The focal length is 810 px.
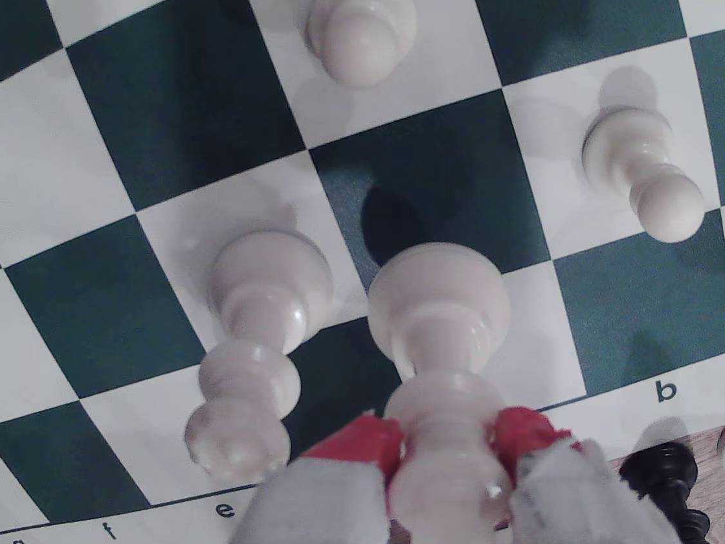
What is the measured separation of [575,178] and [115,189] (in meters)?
0.09

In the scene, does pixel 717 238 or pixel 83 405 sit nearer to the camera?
pixel 717 238

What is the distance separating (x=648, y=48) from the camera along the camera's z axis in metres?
0.13

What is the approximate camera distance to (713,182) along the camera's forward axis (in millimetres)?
147

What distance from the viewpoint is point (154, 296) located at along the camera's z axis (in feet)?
0.53

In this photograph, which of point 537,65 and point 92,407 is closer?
point 537,65

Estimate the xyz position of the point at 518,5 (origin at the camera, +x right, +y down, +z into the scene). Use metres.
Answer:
(0.027, -0.047, 0.132)

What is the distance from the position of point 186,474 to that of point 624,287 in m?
0.11

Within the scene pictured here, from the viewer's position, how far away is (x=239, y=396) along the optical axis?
0.12 m

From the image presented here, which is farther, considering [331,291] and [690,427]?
[690,427]

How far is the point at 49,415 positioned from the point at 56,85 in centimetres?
8.2

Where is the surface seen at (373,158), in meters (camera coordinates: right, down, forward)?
(0.002, -0.021, 0.146)

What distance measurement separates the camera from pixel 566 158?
145 mm

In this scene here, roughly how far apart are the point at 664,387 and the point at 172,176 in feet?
0.38

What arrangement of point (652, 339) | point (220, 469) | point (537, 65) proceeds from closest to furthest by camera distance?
point (220, 469)
point (537, 65)
point (652, 339)

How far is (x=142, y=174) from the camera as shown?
148 mm

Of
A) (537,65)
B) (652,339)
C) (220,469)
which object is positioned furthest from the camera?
(652,339)

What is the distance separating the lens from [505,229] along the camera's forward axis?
15.2cm

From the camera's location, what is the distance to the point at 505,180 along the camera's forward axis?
0.484ft

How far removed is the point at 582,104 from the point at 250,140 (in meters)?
0.06

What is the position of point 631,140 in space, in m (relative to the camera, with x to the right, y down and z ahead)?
(0.048, -0.024, 0.136)

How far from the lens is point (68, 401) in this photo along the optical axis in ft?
0.57

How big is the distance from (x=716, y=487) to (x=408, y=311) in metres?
0.12
